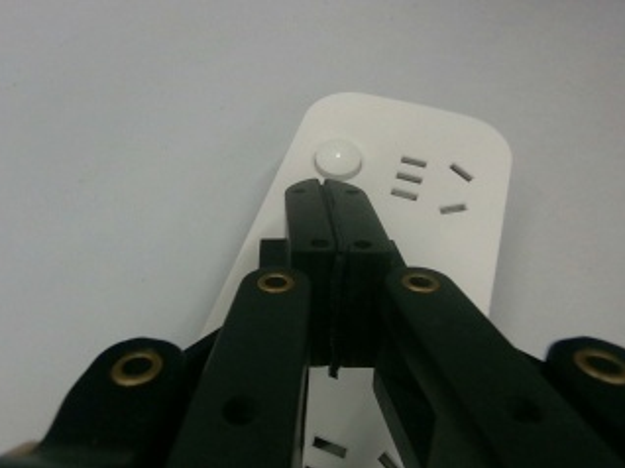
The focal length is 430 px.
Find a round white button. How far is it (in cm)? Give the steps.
Location: (339, 158)
Endpoints: (315, 160), (360, 160)
Span in the image = 360 - 315 = 45 px
True span ≈ 1.4 cm
Depth = focal length × true span / span in the image = 430 × 1.4 / 45 = 13.4 cm
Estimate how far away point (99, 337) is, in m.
0.14
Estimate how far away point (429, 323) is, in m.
0.07
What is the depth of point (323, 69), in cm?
20.3
